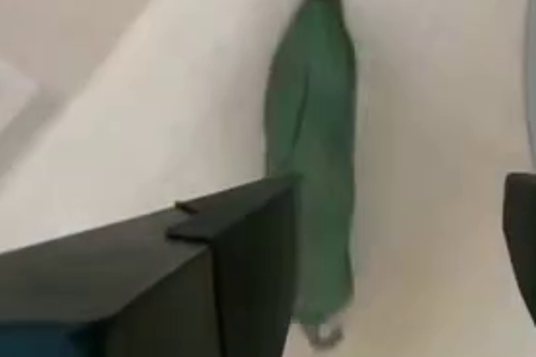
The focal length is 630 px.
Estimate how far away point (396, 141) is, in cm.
25.5
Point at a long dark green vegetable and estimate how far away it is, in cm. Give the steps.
Pixel: (310, 94)
Endpoints: (268, 164), (353, 164)
Size in the image = 353 − 268 = 85 px
True size ≈ 3.1 cm
Depth = focal length × true size ÷ size in the image = 630 × 3.1 ÷ 85 = 23.0 cm
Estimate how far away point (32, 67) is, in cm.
23.7
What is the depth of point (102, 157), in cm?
24.4
